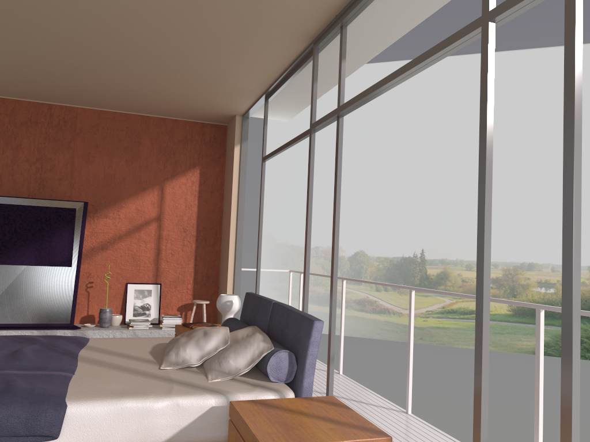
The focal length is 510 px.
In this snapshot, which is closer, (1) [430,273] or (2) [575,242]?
(2) [575,242]

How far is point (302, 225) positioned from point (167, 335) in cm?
1814

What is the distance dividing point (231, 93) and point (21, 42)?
2203 millimetres

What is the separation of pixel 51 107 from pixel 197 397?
5483 mm

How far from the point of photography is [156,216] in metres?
7.09

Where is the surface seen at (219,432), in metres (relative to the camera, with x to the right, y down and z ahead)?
(-0.38, 1.08, 2.61)

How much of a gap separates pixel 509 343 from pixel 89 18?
20.9 m

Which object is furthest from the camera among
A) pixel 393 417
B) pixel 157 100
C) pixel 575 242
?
pixel 157 100

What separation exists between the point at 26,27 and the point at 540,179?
2072 cm

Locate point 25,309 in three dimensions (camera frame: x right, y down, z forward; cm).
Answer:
(-321, 106, 609)

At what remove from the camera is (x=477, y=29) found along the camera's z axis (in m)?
2.34

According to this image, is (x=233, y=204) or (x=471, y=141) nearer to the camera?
(x=233, y=204)

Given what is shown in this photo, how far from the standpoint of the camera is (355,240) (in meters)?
23.5

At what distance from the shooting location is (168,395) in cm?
259

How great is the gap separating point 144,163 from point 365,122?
18.0 metres

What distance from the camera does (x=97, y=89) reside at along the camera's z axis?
607 cm

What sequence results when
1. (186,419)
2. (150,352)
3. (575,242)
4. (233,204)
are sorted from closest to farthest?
1. (575,242)
2. (186,419)
3. (150,352)
4. (233,204)

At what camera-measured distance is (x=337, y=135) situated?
3909 millimetres

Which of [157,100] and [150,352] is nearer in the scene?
[150,352]

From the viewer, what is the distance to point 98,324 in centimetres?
669

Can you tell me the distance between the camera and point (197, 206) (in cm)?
728

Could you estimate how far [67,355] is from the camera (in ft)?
10.9

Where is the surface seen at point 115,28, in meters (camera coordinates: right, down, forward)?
(-1.53, -1.64, 4.35)
